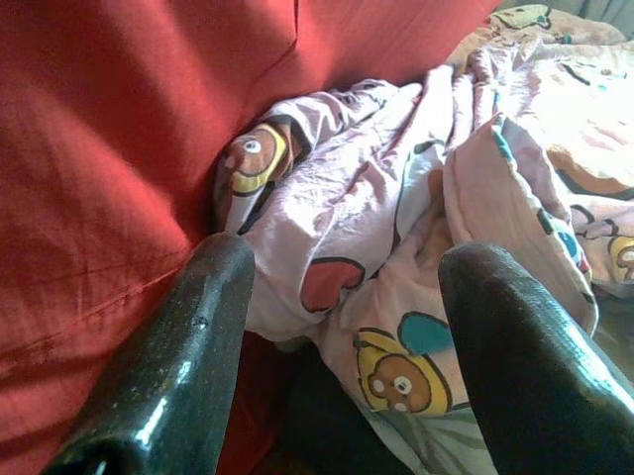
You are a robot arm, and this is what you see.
Find the difference in distance from the camera, point (494,239) versus point (34,185).
(A) 139 mm (B) 215 mm
(A) 139 mm
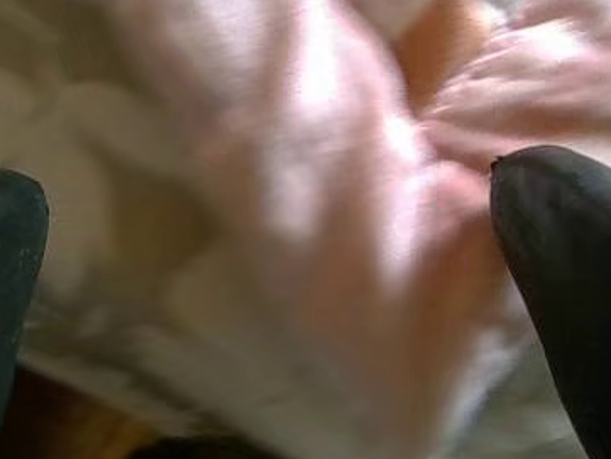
Find the difference in distance from the camera, point (317,210) versus point (586,278).
(A) 28 mm (B) 13 mm (C) 59 mm
(A) 28 mm
